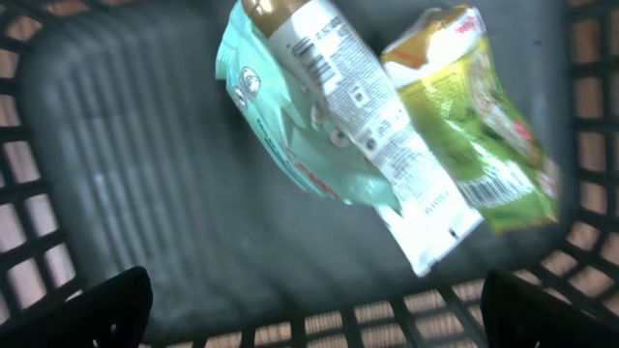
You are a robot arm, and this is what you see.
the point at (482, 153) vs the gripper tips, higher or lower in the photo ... higher
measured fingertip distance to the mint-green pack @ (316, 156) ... 8.3 centimeters
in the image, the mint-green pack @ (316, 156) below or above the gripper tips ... above
